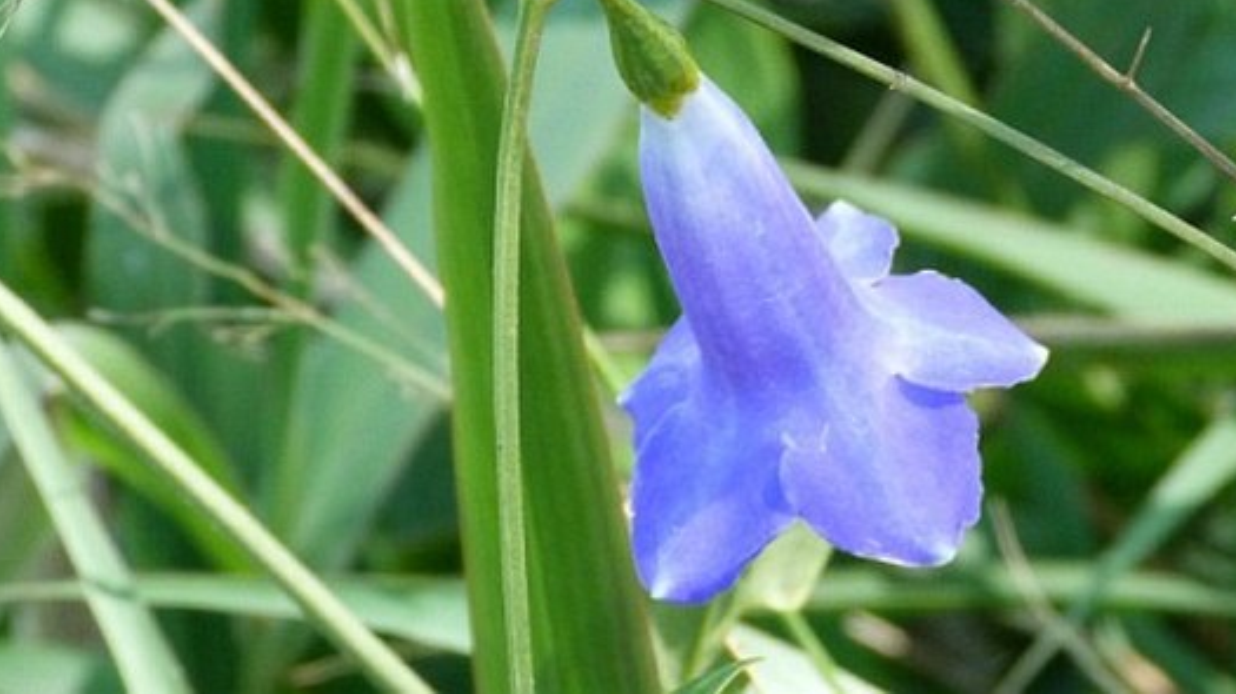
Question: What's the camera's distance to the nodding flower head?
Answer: Maybe 12.9 inches.

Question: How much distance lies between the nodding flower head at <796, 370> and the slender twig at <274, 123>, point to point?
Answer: Straight line: 3.8 inches.

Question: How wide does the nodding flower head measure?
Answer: About 1.7 inches, judging by the image.

